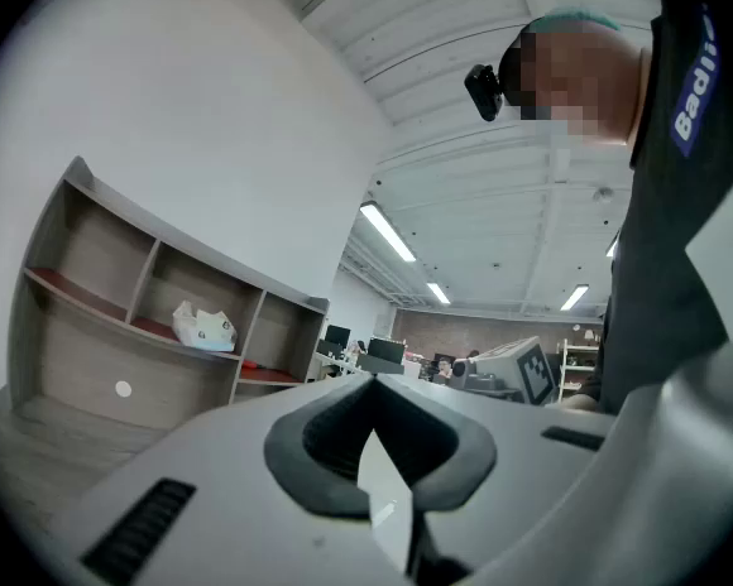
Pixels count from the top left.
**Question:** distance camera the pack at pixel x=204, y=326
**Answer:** approx. 0.39 m

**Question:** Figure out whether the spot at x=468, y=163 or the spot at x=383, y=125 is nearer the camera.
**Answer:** the spot at x=383, y=125

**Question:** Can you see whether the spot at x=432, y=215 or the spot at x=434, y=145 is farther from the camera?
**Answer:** the spot at x=432, y=215

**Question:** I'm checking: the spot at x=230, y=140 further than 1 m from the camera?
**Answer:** no

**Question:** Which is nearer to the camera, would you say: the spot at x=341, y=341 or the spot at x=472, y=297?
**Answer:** the spot at x=341, y=341

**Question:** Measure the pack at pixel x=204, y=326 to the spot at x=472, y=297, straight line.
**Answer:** approx. 4.80 m

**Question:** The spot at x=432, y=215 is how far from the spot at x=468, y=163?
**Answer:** approx. 0.87 m

